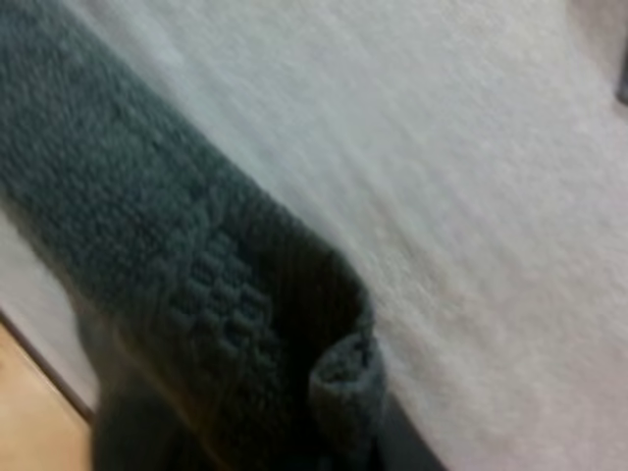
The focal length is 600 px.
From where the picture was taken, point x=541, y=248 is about 38.1 centimetres away.
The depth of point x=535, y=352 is 37.7 centimetres.
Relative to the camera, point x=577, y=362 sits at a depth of 38.1 centimetres.
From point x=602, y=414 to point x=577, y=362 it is 3.8 centimetres.
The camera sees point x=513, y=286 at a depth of 37.8 centimetres.
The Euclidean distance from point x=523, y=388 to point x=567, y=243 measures 9.5 centimetres.
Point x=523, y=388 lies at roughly 37.4 centimetres from the camera.
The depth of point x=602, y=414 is 38.4 centimetres.
